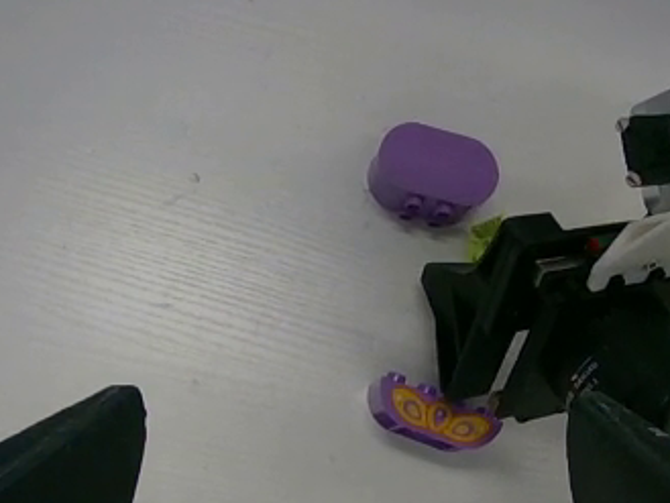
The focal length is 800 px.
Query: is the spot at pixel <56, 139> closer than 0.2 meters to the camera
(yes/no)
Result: no
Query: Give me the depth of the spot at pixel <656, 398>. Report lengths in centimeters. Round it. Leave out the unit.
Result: 26
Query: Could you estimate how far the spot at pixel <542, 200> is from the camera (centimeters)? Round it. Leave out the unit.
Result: 44
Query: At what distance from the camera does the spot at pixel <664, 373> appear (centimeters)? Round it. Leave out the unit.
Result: 27
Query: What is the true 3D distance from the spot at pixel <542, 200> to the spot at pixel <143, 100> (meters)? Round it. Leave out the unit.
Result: 0.22
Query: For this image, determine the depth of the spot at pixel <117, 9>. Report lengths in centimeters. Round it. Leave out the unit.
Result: 44
